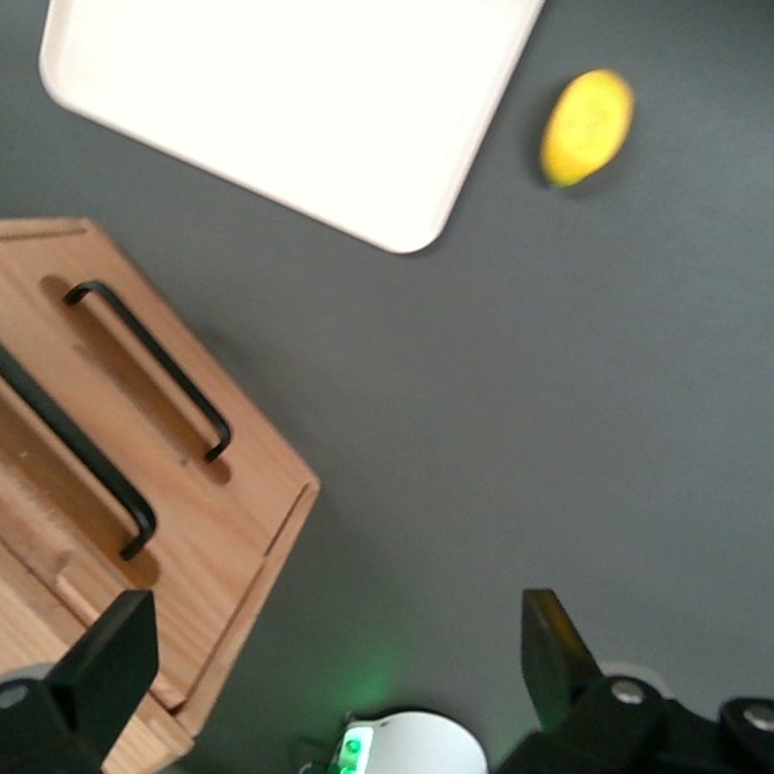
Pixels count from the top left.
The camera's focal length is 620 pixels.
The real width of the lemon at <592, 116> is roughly 5.7 cm.
